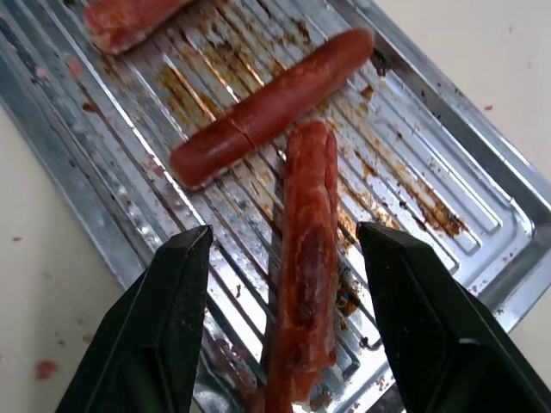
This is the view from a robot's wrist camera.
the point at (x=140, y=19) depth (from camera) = 0.123 metres
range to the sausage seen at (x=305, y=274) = 0.099 metres
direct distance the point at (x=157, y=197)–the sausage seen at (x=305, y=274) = 0.057 metres
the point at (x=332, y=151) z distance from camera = 0.118 metres
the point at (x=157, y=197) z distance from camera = 0.117 metres
